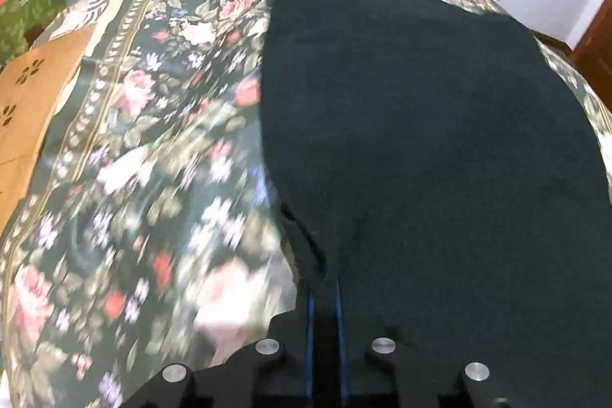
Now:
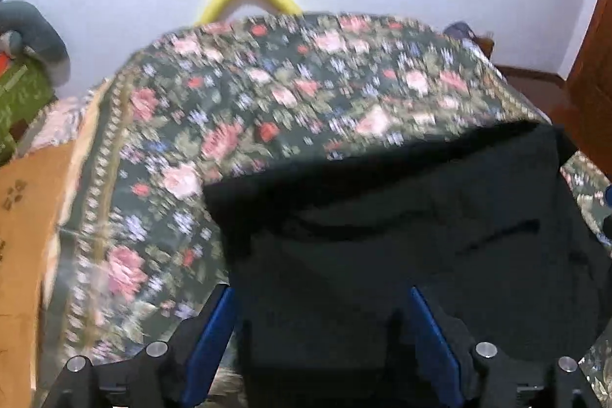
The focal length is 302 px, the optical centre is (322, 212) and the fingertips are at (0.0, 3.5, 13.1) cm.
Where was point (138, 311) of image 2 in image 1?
[140, 124]
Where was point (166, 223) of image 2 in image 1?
[181, 60]
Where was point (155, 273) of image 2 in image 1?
[163, 95]
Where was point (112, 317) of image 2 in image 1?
[115, 128]
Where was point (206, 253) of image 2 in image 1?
[217, 70]
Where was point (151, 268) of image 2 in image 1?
[160, 90]
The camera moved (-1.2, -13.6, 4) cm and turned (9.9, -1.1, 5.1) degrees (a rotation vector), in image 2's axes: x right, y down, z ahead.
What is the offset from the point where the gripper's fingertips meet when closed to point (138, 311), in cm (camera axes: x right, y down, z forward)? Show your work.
Match in image 1: (140, 124)
Lens distortion: too large to triangulate
Depth by eye ≈ 26.3 cm
Right of the camera ≈ -19.5 cm
Down from the camera ≈ 10.5 cm
From the fingertips = (right, down, depth) − fingertips = (-19.5, 10.5, 26.3) − (0.0, 3.5, 13.1) = (-19.5, 7.0, 13.2) cm
Between the fingers? no
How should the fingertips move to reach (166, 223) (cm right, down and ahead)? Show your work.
Match in image 1: (181, 60)
Lens distortion: too large to triangulate
Depth by eye ≈ 31.8 cm
Right of the camera ≈ -18.1 cm
Down from the camera ≈ 1.4 cm
From the fingertips = (right, down, depth) − fingertips = (-18.1, 1.4, 31.8) − (0.0, 3.5, 13.1) = (-18.1, -2.1, 18.7) cm
Between the fingers? no
